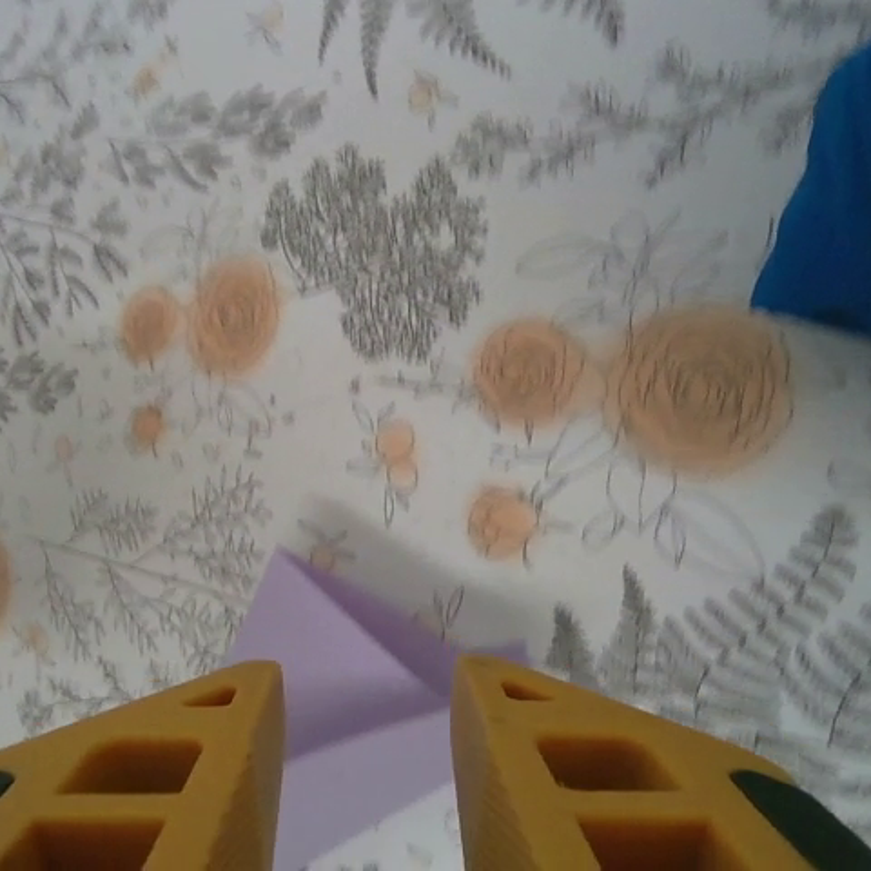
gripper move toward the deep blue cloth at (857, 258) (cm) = 8.1 right, 4.6 up, 4.9 forward
